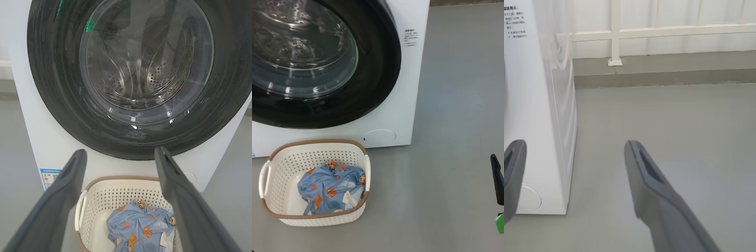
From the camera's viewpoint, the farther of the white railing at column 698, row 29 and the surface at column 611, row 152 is the white railing at column 698, row 29.
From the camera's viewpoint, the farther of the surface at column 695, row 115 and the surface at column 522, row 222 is the surface at column 695, row 115.
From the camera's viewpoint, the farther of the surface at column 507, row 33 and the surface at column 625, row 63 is the surface at column 625, row 63.
